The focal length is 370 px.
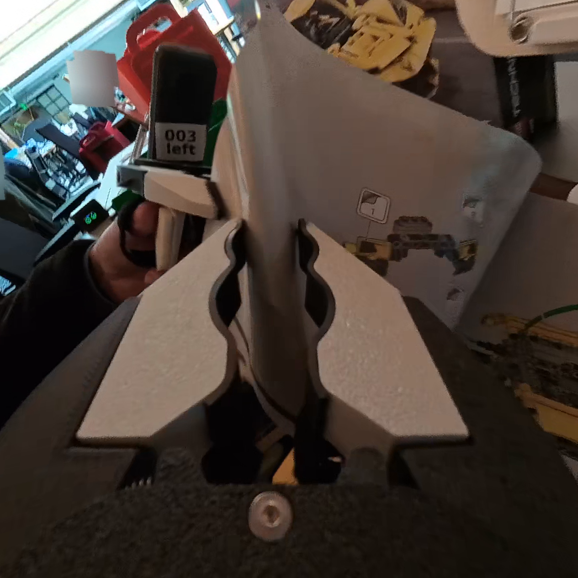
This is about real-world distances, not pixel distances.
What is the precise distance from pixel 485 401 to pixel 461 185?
0.125 meters

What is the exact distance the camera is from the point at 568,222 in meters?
0.230

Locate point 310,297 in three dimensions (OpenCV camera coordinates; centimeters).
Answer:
(0.6, 0.2, 10.9)

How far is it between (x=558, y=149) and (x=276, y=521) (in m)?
0.367

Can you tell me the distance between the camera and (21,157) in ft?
13.966

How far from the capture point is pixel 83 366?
0.076m

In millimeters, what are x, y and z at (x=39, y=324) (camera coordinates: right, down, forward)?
(-220, 29, 319)

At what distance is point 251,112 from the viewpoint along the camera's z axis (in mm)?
122

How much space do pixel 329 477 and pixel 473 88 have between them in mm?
306

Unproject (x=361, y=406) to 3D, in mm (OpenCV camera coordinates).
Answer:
(13, 21, 70)

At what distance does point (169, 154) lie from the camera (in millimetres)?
285

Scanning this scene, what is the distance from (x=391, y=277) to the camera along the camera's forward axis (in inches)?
6.48

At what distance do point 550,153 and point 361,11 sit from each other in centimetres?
20.8

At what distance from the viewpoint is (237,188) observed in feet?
0.470

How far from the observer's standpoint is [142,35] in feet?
3.189

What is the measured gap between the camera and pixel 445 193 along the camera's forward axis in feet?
0.542

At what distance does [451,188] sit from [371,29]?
0.256 metres
